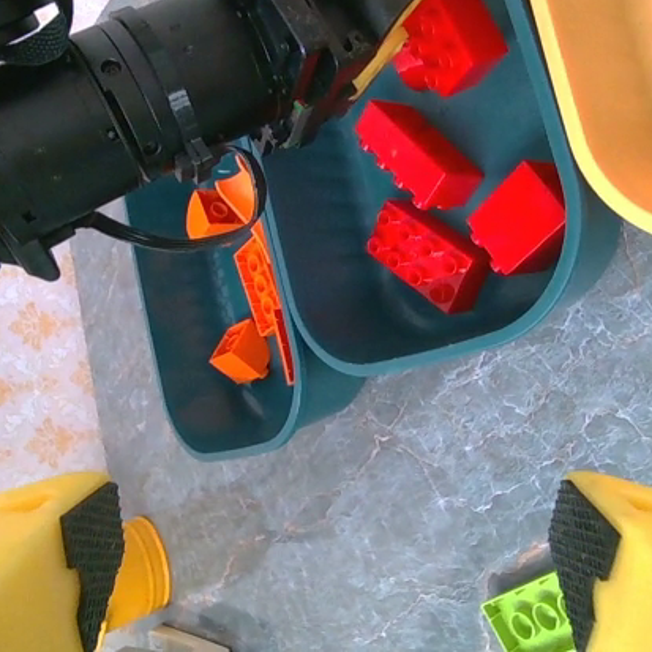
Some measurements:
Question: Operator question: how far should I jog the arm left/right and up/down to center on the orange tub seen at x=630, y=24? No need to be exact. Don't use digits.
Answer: right: twelve centimetres and up: five centimetres

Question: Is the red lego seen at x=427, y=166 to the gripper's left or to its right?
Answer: right

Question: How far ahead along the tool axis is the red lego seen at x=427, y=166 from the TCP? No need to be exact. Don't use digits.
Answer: twenty-one centimetres

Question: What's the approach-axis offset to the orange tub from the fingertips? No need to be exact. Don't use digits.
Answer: nineteen centimetres

